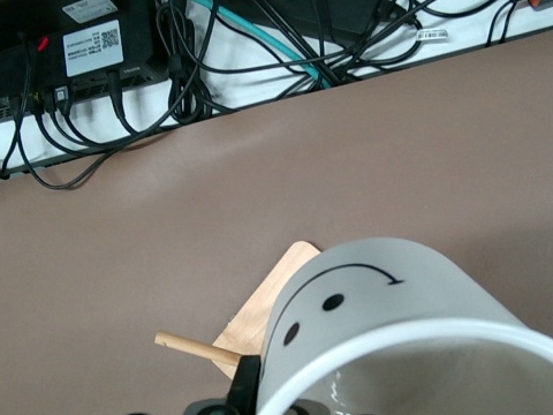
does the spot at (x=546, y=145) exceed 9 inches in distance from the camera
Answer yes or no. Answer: yes
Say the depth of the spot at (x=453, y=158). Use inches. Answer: 17.5 inches from the camera.
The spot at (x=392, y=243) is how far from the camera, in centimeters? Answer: I'd estimate 16.5 centimeters.
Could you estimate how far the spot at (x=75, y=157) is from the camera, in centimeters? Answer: That's 54.4 centimeters.
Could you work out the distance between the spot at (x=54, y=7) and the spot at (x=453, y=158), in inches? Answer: Roughly 17.5 inches in a straight line.
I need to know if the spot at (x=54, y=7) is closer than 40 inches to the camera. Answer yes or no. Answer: yes
